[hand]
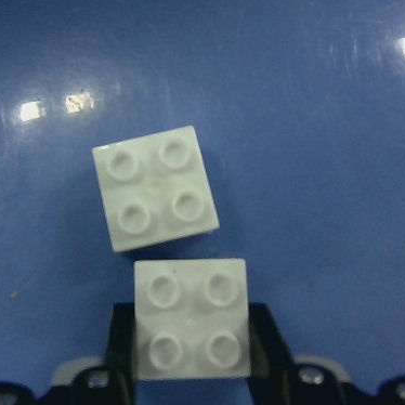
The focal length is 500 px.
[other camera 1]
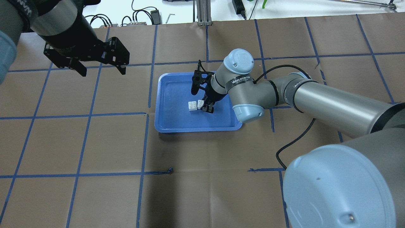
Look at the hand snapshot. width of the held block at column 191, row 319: 1.3 in
